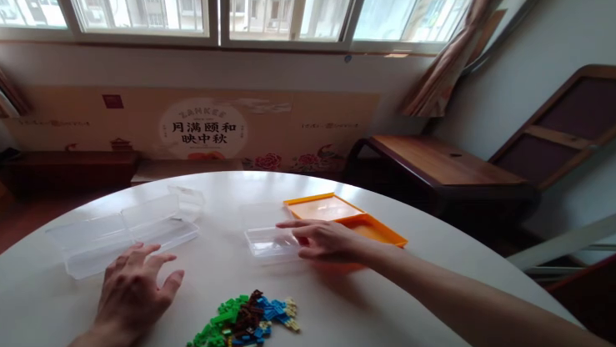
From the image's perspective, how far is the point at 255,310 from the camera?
0.29m

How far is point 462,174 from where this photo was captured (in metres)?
1.47

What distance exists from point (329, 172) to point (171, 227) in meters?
2.05

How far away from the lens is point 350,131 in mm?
2150

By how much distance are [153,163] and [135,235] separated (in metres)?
1.66

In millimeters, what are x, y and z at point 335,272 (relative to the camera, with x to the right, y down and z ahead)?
(39, 186, 376)

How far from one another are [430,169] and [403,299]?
125.3 centimetres

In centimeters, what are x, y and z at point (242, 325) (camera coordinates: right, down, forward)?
(-7.2, 23.3, 27.1)

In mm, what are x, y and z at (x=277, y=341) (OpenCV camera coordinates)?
(-30, 250, 268)

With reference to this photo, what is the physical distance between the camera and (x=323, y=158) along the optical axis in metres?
2.28

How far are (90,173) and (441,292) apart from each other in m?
1.96

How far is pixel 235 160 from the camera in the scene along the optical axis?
1.98m

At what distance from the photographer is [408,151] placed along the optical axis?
5.858 ft

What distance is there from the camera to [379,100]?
2.06 meters

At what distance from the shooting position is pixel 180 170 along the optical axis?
5.952 ft

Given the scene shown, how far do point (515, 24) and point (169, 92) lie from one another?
1.87 metres

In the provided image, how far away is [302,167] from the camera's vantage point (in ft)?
7.42

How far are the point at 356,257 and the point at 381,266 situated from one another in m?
0.03
